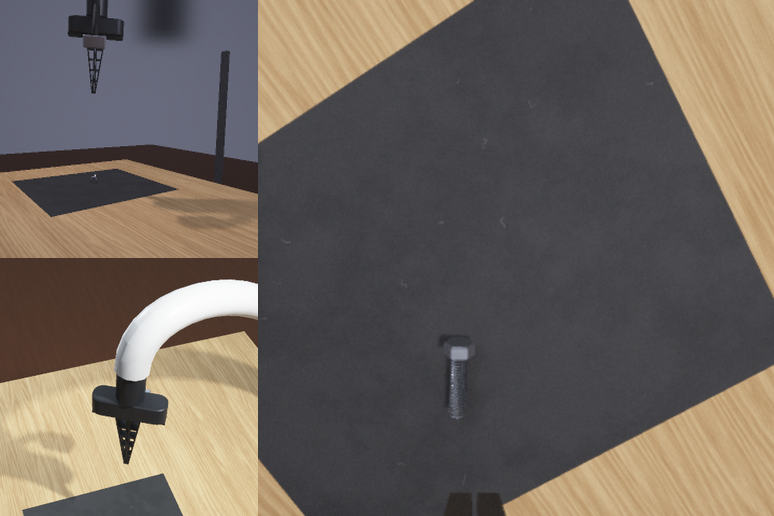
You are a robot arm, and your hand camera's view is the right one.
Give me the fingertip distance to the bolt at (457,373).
About 0.222 meters.

